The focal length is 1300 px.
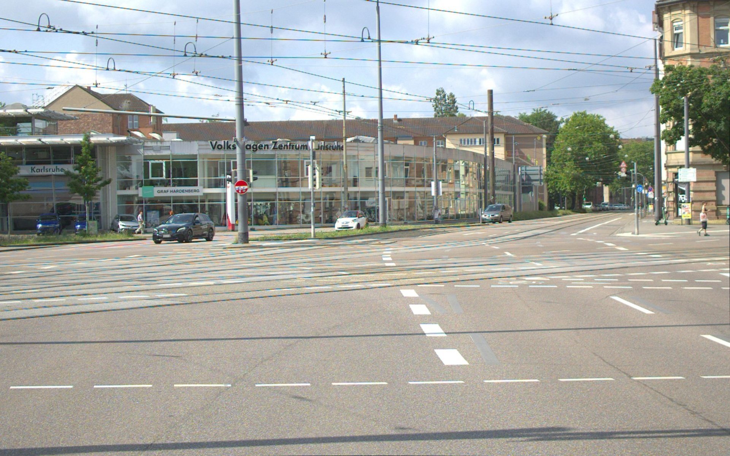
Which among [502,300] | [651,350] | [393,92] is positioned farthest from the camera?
[393,92]

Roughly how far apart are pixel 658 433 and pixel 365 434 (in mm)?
2072

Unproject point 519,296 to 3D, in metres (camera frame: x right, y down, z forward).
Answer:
(2.67, 1.24, 22.10)

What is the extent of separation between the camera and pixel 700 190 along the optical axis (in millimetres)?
75870

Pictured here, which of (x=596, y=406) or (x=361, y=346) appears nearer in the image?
(x=596, y=406)

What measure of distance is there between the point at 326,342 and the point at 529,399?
4.98 m

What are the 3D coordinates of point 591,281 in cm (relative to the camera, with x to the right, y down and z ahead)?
(453, 114, 2571)

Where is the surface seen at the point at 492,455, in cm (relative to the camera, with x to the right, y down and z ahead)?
(84, 149, 842)

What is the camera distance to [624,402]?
10.7m

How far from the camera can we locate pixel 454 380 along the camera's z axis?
12197mm

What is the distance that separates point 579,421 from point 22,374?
552cm

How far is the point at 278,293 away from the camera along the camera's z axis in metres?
22.9

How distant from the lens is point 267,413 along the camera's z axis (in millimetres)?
10053

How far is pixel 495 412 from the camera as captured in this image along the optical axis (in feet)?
33.5

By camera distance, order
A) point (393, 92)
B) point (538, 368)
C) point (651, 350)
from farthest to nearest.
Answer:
point (393, 92)
point (651, 350)
point (538, 368)

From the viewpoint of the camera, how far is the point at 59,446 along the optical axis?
862cm

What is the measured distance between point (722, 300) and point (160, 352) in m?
11.0

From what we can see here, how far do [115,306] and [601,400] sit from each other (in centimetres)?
1089

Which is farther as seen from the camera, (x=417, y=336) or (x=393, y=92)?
(x=393, y=92)

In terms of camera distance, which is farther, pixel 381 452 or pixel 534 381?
pixel 534 381

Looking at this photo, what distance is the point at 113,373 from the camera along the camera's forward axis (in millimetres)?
12619

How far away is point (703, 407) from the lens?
34.6 ft

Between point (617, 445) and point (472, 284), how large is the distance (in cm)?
1627
